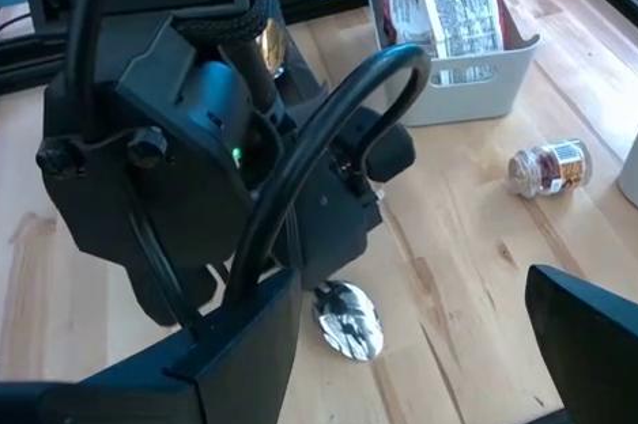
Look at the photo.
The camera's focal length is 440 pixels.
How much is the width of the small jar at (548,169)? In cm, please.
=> roughly 4.0 centimeters
